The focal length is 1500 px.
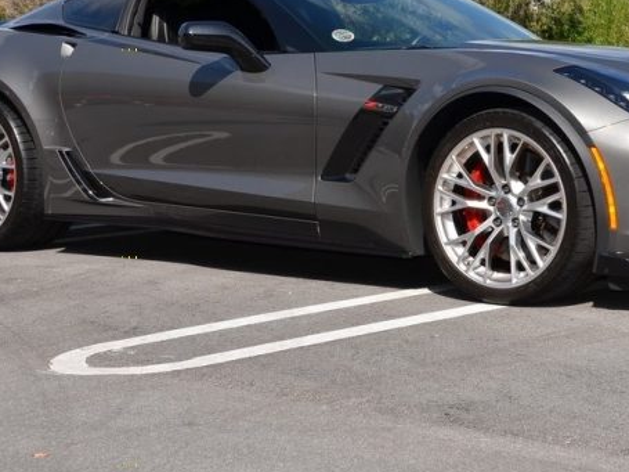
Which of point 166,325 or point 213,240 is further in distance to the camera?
point 213,240

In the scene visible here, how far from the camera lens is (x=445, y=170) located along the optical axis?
19.8 feet

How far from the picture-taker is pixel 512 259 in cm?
591

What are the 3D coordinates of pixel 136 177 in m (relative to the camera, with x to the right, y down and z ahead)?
(-0.84, -0.27, 7.14)

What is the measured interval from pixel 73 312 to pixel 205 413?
1.85 metres

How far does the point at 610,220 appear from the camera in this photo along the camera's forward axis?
5.57m

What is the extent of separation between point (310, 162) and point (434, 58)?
0.70 meters

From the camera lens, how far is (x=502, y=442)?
4.07 m

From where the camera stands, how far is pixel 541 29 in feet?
128

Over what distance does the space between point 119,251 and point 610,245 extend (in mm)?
3184

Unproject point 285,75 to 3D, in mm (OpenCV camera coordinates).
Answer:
(-125, -690, 6467)

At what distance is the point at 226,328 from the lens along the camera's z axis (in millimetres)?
5729

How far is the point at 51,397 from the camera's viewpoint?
4.75 meters

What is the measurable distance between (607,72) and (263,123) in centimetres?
156

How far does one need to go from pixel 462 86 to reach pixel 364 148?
0.52m

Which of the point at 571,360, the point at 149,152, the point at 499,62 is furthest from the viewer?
the point at 149,152

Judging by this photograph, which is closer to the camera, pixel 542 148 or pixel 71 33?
pixel 542 148

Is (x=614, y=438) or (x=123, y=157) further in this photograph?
(x=123, y=157)

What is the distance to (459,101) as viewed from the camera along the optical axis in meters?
6.02

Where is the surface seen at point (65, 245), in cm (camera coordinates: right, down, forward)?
(-134, 5, 822)

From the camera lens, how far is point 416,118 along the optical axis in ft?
19.9

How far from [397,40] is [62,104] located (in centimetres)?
181

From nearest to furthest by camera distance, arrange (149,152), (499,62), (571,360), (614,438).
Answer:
(614,438) < (571,360) < (499,62) < (149,152)
